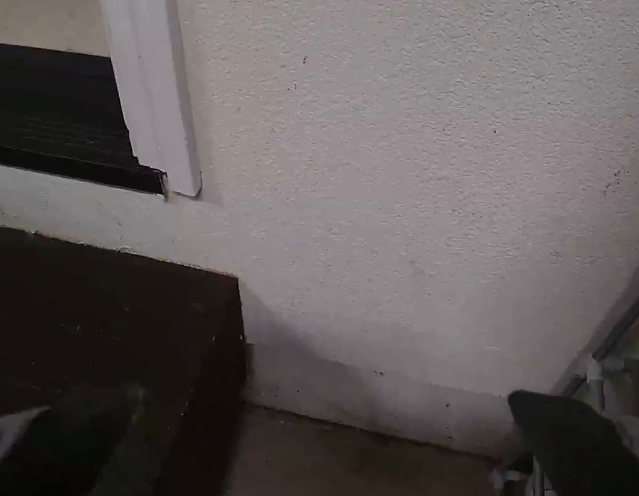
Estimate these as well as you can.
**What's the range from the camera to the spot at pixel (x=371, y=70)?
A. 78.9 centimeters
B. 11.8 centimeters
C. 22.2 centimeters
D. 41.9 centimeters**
D

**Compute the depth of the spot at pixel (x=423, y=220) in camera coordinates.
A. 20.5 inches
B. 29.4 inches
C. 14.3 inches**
A

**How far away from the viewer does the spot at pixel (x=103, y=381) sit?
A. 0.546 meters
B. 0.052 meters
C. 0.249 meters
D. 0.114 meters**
A

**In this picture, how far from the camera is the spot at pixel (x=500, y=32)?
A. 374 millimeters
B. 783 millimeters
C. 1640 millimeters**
A

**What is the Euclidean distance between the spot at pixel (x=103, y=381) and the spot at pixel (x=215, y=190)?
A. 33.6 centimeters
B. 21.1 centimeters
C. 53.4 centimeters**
B

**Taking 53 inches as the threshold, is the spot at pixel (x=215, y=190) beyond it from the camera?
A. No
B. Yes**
A

